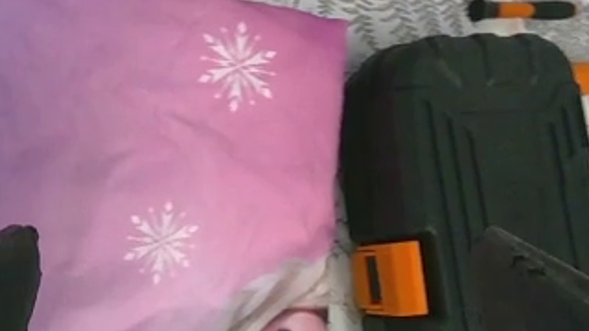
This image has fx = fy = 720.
**In an unaltered print of this photo, which half, right or left, should you tell a friend to check for the orange latch seen at [385, 269]? Answer in JSON.**
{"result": "right"}

**If only the right half of the picture were kept, would the orange latch seen at [385, 269] be cropped out? Answer in JSON.**
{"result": "no"}

